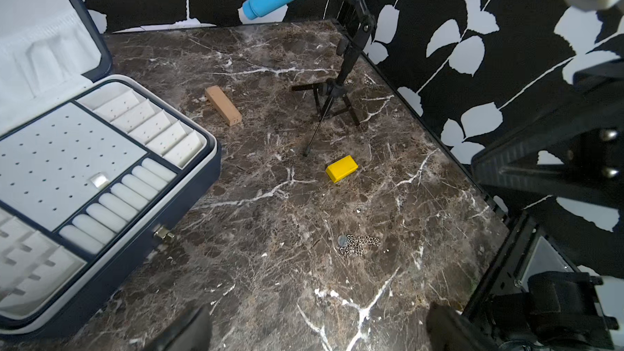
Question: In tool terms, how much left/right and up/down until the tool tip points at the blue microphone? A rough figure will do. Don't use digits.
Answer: Left eight centimetres and up fifteen centimetres

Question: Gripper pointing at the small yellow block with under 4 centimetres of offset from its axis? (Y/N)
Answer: N

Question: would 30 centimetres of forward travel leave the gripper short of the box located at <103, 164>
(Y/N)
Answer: N

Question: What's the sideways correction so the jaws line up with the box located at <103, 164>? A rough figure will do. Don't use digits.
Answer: Left twenty-three centimetres

